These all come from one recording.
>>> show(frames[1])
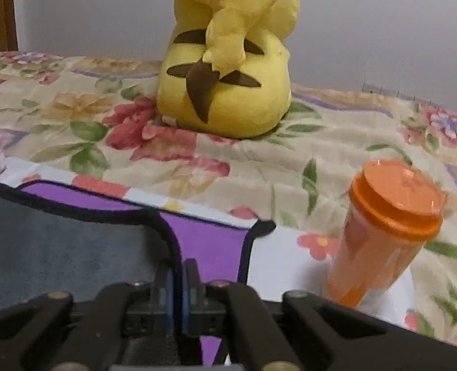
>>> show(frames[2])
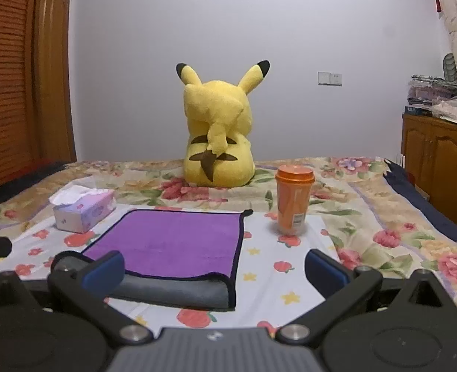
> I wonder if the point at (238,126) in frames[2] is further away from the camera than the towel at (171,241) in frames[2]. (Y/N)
Y
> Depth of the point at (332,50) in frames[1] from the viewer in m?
1.447 m
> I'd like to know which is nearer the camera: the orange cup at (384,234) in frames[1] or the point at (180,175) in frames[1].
The orange cup at (384,234) in frames[1]
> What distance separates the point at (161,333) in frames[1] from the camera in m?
0.091 m
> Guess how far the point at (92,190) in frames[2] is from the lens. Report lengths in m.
0.642 m
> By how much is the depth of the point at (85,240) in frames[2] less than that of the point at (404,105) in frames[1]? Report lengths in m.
0.276 m
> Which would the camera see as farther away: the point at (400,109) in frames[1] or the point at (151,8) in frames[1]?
The point at (151,8) in frames[1]
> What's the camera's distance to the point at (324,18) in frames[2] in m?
1.553 m
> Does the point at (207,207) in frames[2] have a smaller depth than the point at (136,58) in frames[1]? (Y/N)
Y
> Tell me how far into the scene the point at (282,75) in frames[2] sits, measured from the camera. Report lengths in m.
1.722 m
